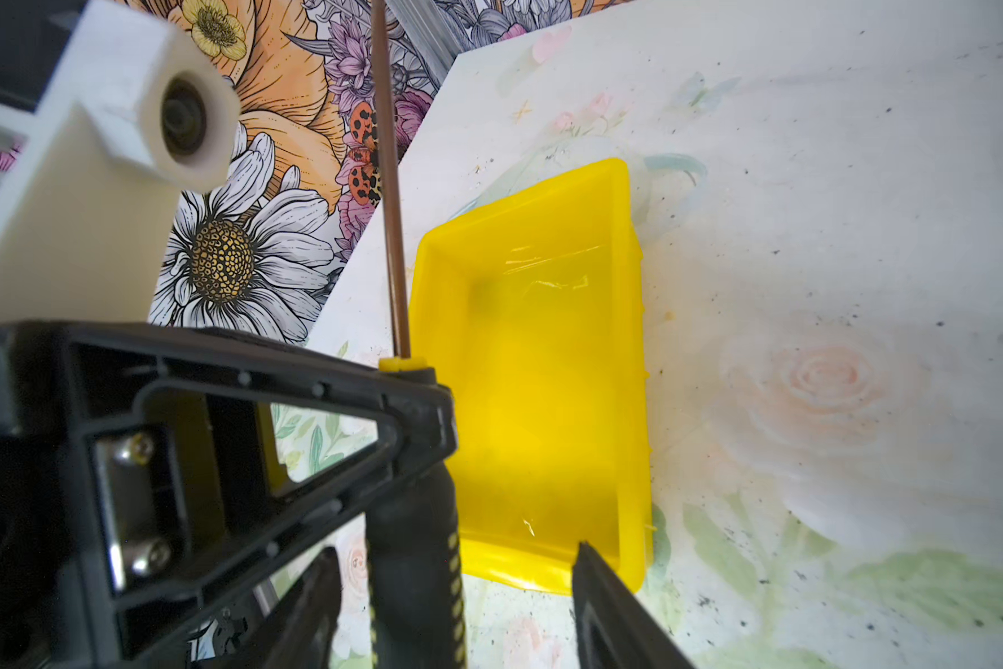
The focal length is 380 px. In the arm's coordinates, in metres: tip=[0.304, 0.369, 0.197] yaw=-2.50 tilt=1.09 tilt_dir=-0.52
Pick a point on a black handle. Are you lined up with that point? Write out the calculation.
Black handle: at (417, 549)
Where the gripper would land if lowered vertically: (450, 565)
Error right in the image: about -0.006 m
Error up in the image: about 0.003 m
Image right, in the arm's axes = (cos(yaw), sin(yaw)) = (cos(-2.50), sin(-2.50)) = (-0.801, -0.598)
Image up, in the arm's axes = (-sin(yaw), cos(yaw)) = (0.598, -0.801)
Move = error right * image right + error up * image up = -0.006 * (-0.801, -0.598) + 0.003 * (0.598, -0.801) = (0.007, 0.001) m
Goal = tip + move = (0.304, 0.369) + (0.007, 0.001) = (0.311, 0.370) m
Length of the move = sqrt(0.007^2 + 0.001^2) = 0.007 m
Lined up (within 0.02 m)? 0.007 < 0.02, so yes
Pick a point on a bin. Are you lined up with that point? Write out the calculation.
Bin: at (540, 342)
Where the gripper would land if lowered vertically: (450, 565)
Error right in the image: about -0.043 m, ignoring height (the point only appears right of the landing spot because of the viewpoint)
Error up in the image: about 0.151 m
Image right, in the arm's axes = (cos(yaw), sin(yaw)) = (cos(-2.50), sin(-2.50)) = (-0.801, -0.598)
Image up, in the arm's axes = (-sin(yaw), cos(yaw)) = (0.598, -0.801)
Move = error right * image right + error up * image up = -0.043 * (-0.801, -0.598) + 0.151 * (0.598, -0.801) = (0.125, -0.095) m
Goal = tip + move = (0.304, 0.369) + (0.125, -0.095) = (0.429, 0.274) m
Length of the move = sqrt(0.125^2 + (-0.095)^2) = 0.157 m
Lined up (within 0.02 m)? 0.157 >= 0.02, so no
